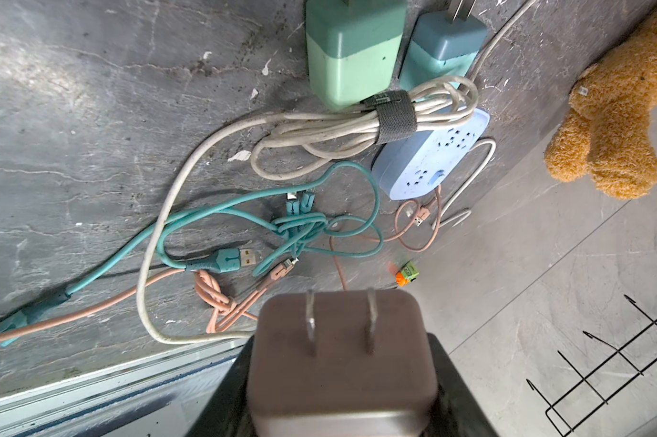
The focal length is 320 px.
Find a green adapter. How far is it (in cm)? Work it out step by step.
Location: (355, 16)
Edges: (306, 35), (403, 28)
Apparent size = sqrt((403 - 306)**2 + (35 - 28)**2) = 97 px
Actual size ~ 4.4 cm
Depth = focal length * actual size / apparent size = 320 * 4.4 / 97 = 14.5 cm
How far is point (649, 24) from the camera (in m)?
0.467
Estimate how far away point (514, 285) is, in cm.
67.5
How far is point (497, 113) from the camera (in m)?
0.377
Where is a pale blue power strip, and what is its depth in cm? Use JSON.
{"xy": [415, 161], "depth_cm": 25.3}
